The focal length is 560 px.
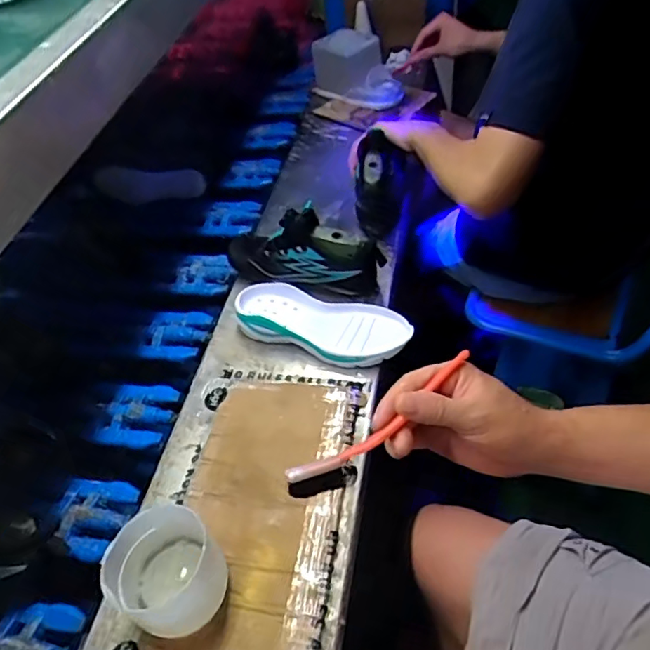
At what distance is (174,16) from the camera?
2.379 ft

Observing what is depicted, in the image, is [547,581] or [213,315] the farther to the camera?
[213,315]

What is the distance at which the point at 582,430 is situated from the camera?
421mm

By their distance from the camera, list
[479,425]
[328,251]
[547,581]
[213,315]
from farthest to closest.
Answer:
[213,315] → [328,251] → [547,581] → [479,425]

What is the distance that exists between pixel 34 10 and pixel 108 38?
0.14m

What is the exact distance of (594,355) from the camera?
96.4 centimetres

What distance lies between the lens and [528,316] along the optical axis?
1.06m

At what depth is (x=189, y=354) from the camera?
794mm

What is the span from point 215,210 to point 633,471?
0.79 meters

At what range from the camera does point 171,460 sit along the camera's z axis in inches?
25.40

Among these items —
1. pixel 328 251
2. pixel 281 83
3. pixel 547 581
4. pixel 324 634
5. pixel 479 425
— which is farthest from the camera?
pixel 281 83

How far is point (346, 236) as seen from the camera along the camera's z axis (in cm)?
74.4

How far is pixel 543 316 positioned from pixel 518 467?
0.68 meters

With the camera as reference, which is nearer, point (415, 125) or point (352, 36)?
point (415, 125)

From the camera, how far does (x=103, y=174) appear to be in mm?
984

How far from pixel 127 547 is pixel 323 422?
9.62 inches

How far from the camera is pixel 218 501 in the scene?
0.60 m

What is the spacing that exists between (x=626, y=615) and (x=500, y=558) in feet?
0.42

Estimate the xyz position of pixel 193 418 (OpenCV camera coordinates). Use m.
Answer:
(-0.159, 0.112, 0.682)

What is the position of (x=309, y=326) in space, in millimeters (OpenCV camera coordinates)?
(-20, 1, 740)

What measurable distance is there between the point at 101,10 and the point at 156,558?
1.798ft

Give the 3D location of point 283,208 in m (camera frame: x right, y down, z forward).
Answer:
(-0.068, -0.190, 0.921)

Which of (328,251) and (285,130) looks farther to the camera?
(285,130)
